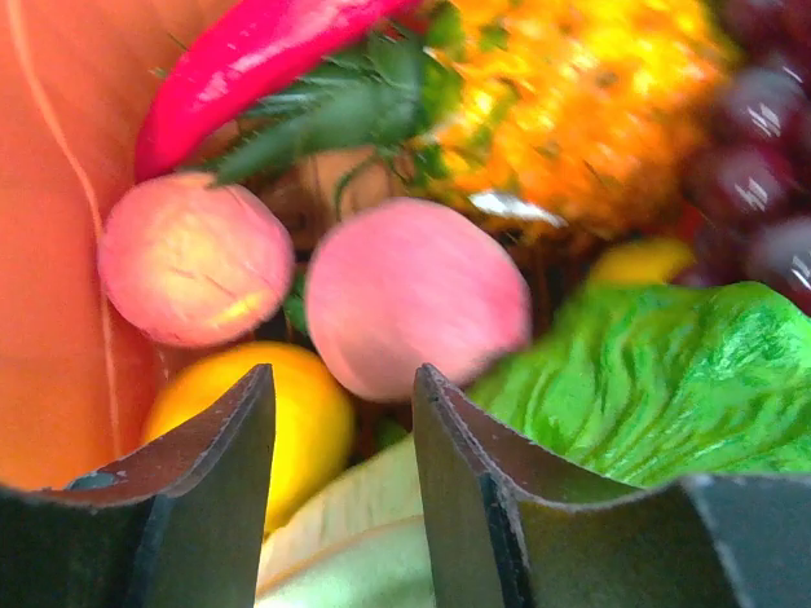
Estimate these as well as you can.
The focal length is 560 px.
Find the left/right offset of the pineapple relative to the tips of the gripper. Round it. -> right by 2 inches
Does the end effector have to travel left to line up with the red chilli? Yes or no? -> yes
